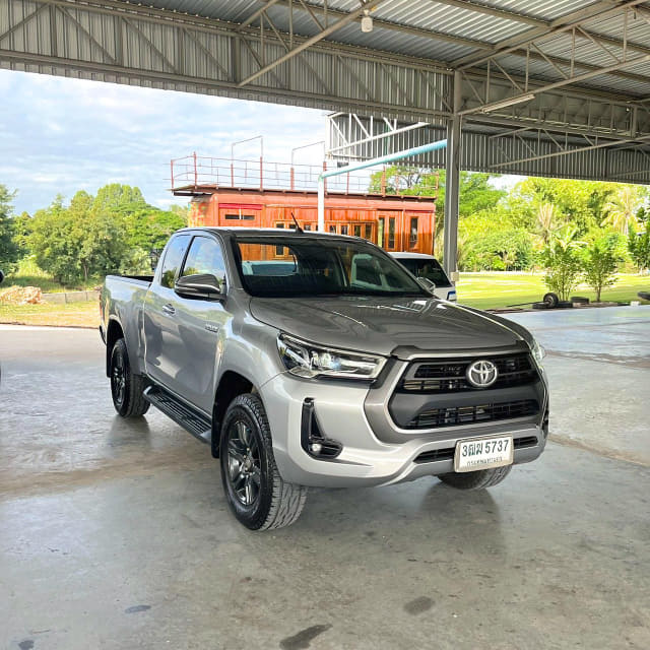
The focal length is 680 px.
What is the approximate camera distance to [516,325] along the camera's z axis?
3.89m

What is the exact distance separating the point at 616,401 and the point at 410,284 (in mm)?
3433

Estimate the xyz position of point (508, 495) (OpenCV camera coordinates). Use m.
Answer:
(1.13, 1.04, 4.19)

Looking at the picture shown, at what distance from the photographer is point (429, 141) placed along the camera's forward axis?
22531 mm

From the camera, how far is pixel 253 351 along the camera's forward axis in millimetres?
3463

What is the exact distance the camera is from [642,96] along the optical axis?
66.9 ft

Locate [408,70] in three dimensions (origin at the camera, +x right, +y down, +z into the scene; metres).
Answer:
(1.98, -6.01, 16.11)

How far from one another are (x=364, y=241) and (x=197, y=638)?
3.08 metres

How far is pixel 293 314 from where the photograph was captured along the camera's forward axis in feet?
11.5

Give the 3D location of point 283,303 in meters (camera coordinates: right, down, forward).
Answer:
(-0.23, -0.12, 3.78)

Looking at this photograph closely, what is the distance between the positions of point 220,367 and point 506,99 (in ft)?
46.8

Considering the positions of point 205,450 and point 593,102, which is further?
point 593,102

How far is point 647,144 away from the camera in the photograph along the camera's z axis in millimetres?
25594

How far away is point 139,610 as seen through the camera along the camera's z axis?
276 cm

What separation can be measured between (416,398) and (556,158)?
24.2 meters

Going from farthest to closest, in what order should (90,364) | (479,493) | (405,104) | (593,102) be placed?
(593,102) > (405,104) > (90,364) > (479,493)

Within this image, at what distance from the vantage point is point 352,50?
49.4ft

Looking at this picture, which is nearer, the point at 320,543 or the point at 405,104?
the point at 320,543

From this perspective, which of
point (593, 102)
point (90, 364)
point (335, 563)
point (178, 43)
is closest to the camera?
point (335, 563)

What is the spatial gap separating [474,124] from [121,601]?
2145cm

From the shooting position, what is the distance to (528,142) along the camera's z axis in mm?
24469

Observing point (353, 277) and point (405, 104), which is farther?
point (405, 104)

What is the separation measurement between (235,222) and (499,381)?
1856 cm
